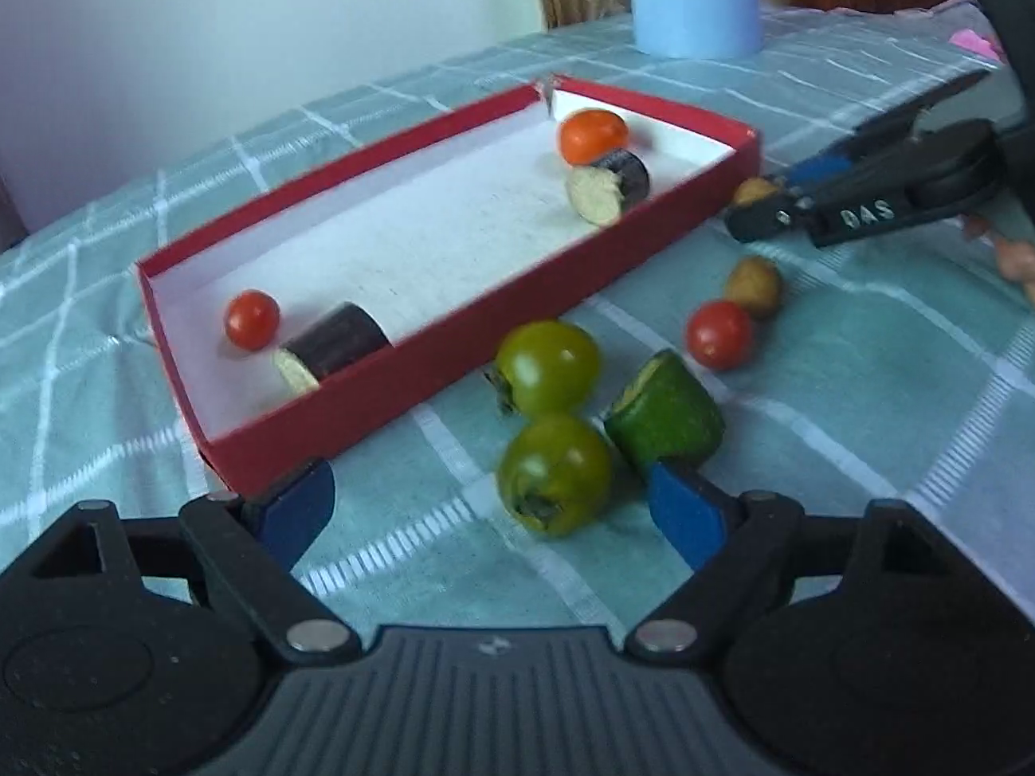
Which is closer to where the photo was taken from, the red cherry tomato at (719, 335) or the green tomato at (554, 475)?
the green tomato

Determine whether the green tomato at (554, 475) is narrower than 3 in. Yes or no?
yes

